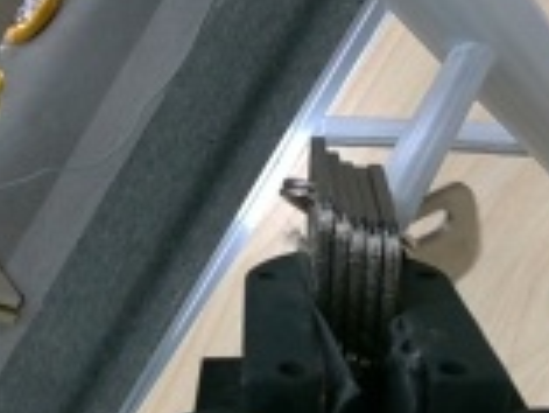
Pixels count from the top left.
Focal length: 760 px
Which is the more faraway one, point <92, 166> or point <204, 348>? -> point <92, 166>
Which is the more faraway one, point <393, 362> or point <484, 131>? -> point <484, 131>
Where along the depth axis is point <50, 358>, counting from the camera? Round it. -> 169 cm
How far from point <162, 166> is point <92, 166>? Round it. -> 26 cm
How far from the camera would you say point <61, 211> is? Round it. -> 187 cm
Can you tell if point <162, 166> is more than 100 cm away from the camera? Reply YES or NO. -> YES
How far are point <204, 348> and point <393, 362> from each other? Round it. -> 35 cm
